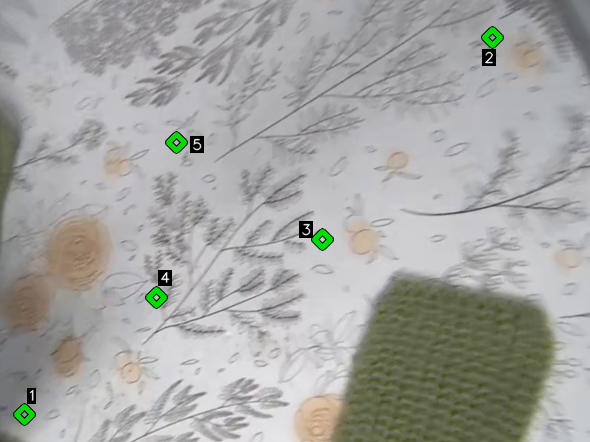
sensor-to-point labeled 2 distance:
0.275 m
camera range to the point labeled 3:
0.262 m
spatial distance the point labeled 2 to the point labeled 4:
0.213 m
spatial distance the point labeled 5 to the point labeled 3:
0.096 m
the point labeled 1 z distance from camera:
0.254 m
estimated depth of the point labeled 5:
0.277 m
